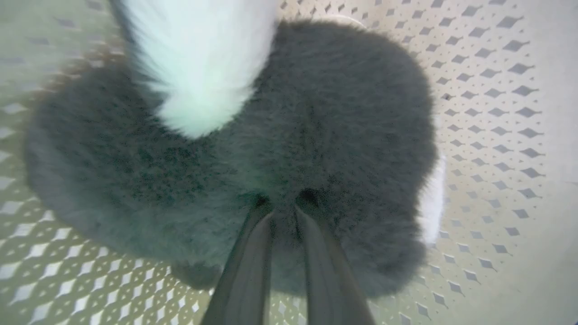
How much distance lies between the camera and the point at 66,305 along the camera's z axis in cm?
10.1

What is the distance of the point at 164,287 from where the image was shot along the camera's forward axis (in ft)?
0.510

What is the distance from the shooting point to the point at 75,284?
10.9cm

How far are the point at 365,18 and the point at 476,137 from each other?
0.127m

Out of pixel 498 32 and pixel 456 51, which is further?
pixel 456 51

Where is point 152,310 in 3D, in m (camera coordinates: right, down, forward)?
(-0.087, 0.101, 0.140)

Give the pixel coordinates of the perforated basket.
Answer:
(474,90)

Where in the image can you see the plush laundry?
(339,113)

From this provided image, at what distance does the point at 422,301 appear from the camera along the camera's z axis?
0.451 ft

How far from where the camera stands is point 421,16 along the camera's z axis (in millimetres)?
155

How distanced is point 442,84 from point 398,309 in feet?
0.545

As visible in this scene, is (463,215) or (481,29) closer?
(481,29)

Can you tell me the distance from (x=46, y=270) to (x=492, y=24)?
0.272 metres

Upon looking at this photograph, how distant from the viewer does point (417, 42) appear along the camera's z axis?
171 mm

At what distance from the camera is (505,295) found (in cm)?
11.9

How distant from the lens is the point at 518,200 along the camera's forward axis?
0.137m

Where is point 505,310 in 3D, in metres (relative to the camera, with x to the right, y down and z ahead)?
(0.122, 0.085, 0.113)

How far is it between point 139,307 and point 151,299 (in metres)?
0.010
